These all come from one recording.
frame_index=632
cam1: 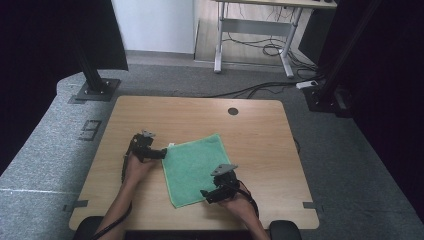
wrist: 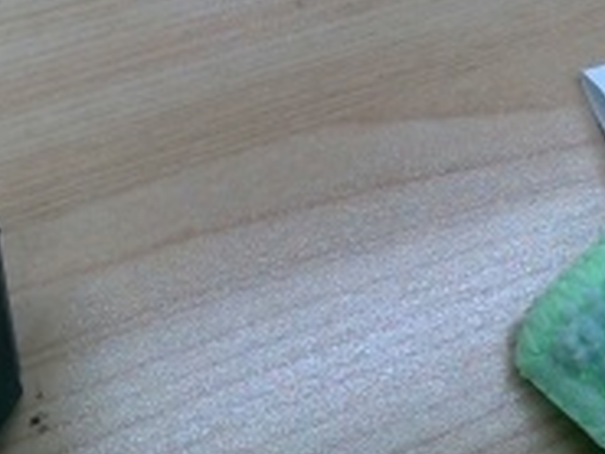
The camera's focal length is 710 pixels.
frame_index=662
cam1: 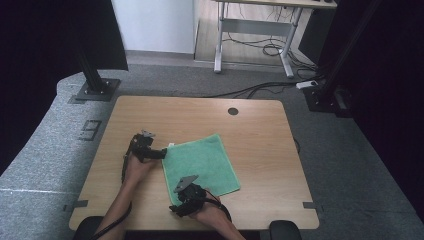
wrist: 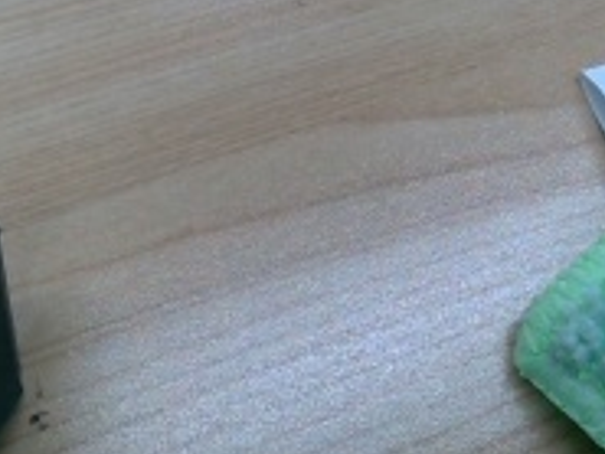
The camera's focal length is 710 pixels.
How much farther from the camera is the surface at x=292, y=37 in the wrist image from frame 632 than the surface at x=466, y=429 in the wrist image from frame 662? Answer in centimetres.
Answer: 2.8 cm
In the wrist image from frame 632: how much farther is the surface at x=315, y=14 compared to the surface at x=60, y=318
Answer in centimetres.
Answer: 2.4 cm
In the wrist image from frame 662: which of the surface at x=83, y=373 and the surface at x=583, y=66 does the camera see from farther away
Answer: the surface at x=583, y=66
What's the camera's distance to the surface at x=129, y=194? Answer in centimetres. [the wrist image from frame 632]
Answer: 10.9 cm
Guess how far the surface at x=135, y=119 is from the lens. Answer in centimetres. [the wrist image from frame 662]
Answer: 11.5 cm
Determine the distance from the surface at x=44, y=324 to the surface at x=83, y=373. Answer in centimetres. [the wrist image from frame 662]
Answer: 1.0 cm
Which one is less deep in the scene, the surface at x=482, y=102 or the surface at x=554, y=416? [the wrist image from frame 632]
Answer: the surface at x=554, y=416
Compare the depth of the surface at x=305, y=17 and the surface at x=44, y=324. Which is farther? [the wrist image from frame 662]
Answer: the surface at x=305, y=17
